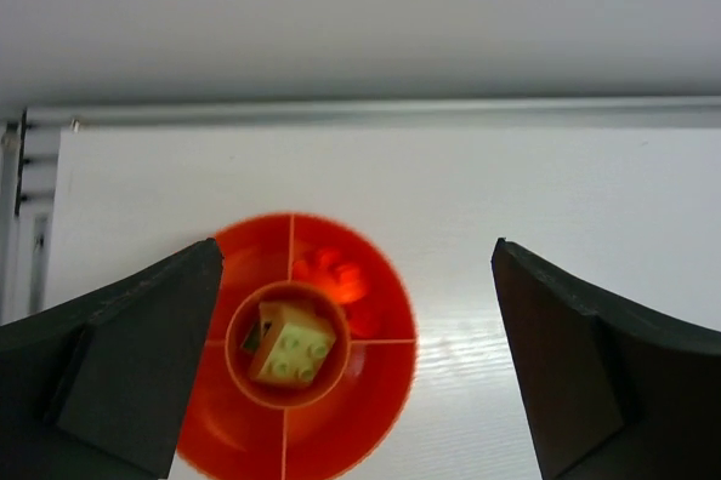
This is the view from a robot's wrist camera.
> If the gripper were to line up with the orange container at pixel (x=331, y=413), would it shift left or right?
Left.
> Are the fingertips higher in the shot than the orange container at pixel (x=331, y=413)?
Yes.
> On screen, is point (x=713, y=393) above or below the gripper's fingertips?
Below.
